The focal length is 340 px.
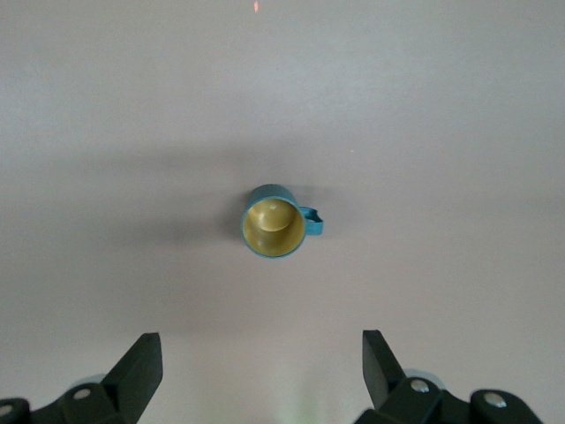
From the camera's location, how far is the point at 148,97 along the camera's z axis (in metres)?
0.464

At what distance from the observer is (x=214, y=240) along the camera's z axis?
0.524m

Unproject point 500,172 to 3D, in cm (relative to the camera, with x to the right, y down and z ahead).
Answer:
(32.6, -6.2, 51.2)

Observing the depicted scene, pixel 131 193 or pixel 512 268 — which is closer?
pixel 131 193

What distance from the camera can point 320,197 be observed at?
1.681 feet

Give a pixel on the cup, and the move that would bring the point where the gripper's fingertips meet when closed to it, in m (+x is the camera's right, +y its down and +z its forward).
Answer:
(275, 223), offset (-0.002, -0.044, 0.347)

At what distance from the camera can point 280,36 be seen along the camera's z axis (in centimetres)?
44.9

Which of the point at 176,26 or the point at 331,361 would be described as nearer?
the point at 176,26

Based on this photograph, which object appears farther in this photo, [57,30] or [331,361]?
[331,361]

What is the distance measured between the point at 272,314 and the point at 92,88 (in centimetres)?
42.6

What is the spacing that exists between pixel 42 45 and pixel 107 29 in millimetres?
87

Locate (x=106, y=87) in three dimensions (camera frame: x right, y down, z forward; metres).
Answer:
(-0.241, -0.170, 0.458)

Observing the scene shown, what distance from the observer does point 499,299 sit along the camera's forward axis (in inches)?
22.58

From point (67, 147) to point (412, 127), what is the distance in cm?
49.1

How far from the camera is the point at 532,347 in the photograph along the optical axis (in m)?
0.603

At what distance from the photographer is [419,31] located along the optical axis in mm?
454

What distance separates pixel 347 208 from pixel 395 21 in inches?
10.28

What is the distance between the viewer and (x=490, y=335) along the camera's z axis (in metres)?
0.592
